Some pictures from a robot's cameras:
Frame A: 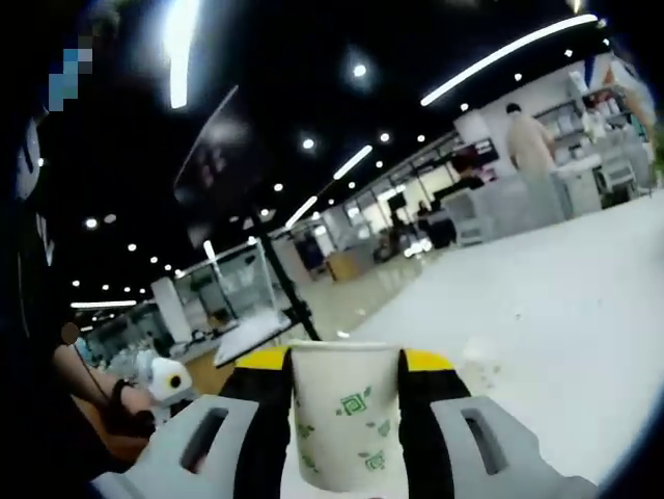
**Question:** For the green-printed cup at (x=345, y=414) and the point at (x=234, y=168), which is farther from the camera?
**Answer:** The point at (x=234, y=168)

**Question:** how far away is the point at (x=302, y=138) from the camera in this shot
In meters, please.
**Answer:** 3.06 m

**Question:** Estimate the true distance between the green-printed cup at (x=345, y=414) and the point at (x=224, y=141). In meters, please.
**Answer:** 0.71 m

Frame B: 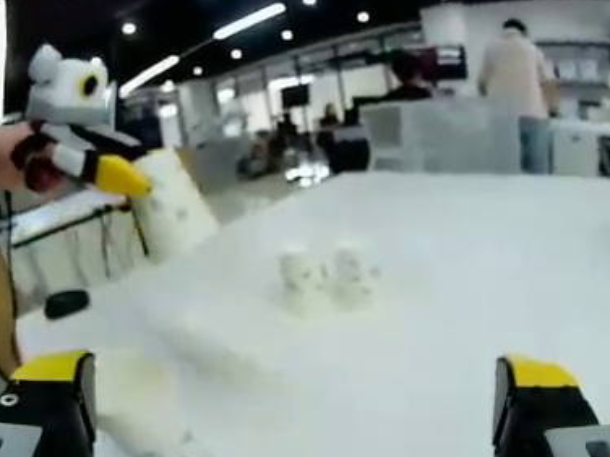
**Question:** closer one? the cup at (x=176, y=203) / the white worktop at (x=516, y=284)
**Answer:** The cup

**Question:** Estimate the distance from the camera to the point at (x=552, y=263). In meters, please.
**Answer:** 0.43 m

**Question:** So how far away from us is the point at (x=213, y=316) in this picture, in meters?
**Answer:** 0.46 m

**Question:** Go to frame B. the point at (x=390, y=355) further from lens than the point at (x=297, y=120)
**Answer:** No

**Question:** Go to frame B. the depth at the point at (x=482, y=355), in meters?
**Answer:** 0.30 m

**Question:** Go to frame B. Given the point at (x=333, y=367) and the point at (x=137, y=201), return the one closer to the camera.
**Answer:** The point at (x=137, y=201)

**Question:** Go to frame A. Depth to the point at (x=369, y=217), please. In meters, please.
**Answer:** 5.32 m

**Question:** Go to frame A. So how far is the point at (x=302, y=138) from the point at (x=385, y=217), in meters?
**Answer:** 2.88 m

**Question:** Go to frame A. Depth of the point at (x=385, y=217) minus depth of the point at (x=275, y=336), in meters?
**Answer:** 4.66 m

